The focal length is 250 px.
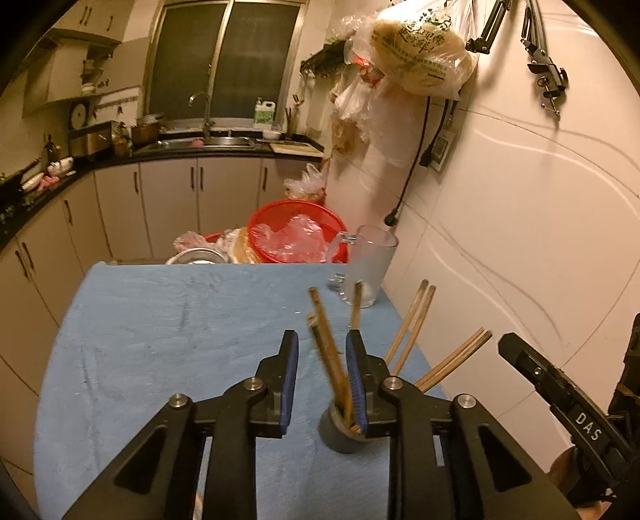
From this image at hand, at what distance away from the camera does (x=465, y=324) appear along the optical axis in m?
0.440

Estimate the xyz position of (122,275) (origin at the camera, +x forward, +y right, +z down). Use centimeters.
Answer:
(40.7, -42.6, 0.2)

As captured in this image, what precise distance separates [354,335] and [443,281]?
473mm

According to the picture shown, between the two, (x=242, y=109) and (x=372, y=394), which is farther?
(x=242, y=109)

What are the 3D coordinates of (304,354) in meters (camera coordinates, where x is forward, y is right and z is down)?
(0.381, -0.024, 0.128)

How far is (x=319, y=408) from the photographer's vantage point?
12.24 inches

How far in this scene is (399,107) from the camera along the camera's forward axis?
1.606 ft

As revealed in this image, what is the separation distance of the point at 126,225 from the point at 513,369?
1.874 metres

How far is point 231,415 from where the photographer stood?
6.3cm

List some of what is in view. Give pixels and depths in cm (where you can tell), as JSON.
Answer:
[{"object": "blue cloth", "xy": [160, 320], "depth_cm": 35.8}, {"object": "red basket", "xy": [296, 236], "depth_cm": 73.0}, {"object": "metal bowl", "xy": [196, 256], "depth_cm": 80.8}, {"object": "sink", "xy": [224, 141], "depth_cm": 129.6}, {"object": "white wall", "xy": [520, 200], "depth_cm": 30.4}, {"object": "frosted glass mug", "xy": [368, 266]}]

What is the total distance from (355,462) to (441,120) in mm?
678

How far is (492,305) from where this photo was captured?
0.376 meters

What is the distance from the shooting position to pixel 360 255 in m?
0.435

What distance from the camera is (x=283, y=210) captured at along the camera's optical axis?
0.875m

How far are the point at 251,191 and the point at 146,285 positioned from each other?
103.8 centimetres

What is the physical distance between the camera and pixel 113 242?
4.012ft

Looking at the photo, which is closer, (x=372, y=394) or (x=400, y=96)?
(x=372, y=394)

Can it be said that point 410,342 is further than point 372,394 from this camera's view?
Yes
